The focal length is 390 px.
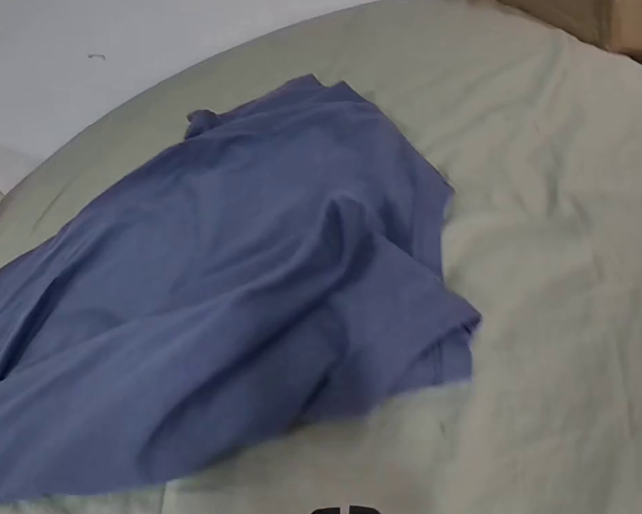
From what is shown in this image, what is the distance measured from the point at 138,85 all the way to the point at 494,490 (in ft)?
3.829

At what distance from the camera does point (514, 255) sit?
7.92 inches

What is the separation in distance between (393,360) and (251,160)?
9.88 inches

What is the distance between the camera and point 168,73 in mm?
952

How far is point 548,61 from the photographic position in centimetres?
37.3

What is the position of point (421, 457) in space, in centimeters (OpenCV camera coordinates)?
(4.2, 8.3, 14.4)

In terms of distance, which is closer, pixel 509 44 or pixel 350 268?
pixel 350 268

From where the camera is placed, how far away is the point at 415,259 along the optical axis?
21.7cm

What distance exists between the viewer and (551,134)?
0.271 meters

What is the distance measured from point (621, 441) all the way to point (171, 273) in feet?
0.994

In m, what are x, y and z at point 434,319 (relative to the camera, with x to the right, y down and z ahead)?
(0.055, 0.029, 0.183)

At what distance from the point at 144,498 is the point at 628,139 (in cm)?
42.4

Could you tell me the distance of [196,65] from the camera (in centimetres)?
89.7

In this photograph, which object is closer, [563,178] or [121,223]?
[563,178]

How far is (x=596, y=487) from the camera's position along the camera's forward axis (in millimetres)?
108

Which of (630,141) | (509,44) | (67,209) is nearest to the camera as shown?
(630,141)

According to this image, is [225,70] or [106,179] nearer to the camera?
[106,179]

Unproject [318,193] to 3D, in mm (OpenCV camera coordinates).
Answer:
(-2, -47, 286)

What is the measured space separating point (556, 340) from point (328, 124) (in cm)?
26.8

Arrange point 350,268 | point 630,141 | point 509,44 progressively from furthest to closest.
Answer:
point 509,44 → point 630,141 → point 350,268

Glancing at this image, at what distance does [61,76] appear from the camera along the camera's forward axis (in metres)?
0.888

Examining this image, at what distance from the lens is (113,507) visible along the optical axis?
0.170 metres

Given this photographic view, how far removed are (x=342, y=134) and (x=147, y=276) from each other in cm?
20.1
